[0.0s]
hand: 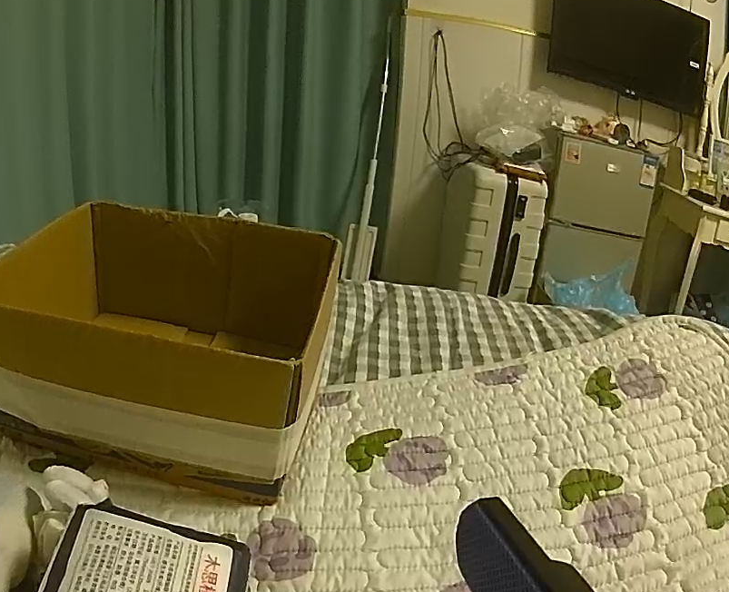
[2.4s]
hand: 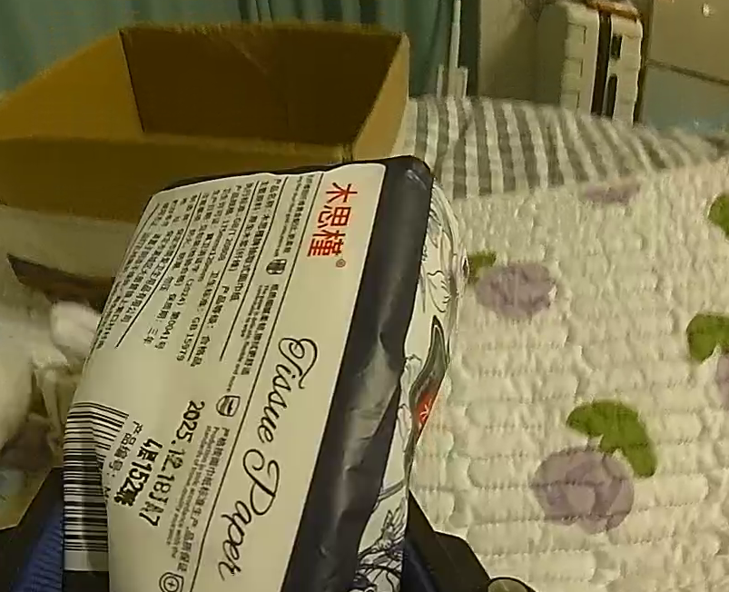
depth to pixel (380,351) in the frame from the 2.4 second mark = 9.1cm
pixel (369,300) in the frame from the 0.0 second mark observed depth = 58.1cm
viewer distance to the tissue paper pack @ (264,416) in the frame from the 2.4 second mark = 9.0cm
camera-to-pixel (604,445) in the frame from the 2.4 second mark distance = 23.9cm
